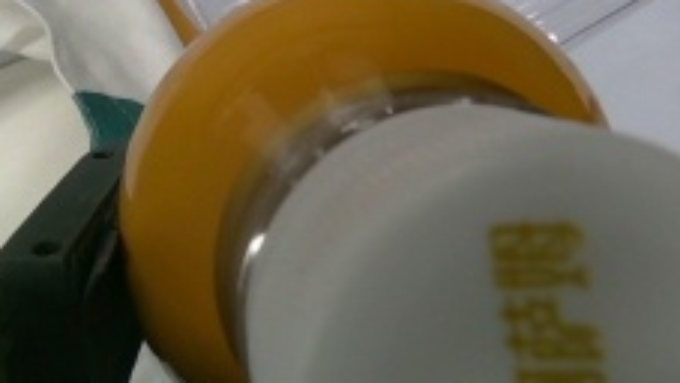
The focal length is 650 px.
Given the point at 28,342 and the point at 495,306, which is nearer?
the point at 495,306

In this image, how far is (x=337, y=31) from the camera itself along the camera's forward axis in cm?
8.5

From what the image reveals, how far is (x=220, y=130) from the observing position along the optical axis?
8.4 cm

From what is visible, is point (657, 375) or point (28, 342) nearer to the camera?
point (657, 375)

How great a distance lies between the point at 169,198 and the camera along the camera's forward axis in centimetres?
8.7

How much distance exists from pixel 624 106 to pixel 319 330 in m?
0.34

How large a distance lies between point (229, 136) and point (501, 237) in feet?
0.14

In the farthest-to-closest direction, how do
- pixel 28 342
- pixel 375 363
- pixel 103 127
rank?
pixel 103 127 → pixel 28 342 → pixel 375 363

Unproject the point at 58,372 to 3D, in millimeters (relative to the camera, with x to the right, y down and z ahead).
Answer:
(-36, 23, 82)

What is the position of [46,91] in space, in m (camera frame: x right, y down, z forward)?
(-0.140, -0.047, 0.297)

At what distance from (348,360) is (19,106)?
292 millimetres

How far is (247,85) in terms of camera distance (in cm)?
8.4

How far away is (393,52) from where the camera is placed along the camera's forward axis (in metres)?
0.09

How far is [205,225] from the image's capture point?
0.282ft

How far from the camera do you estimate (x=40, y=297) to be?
0.261 ft

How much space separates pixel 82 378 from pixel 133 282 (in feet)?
0.05

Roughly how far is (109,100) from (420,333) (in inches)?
6.88

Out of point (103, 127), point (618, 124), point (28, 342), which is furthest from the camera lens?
point (618, 124)

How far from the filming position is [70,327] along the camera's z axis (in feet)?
0.27

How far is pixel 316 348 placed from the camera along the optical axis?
0.175 feet

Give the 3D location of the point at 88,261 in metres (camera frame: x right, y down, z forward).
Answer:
(-0.034, 0.009, 0.087)

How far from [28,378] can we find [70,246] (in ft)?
0.06

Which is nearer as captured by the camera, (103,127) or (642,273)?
(642,273)
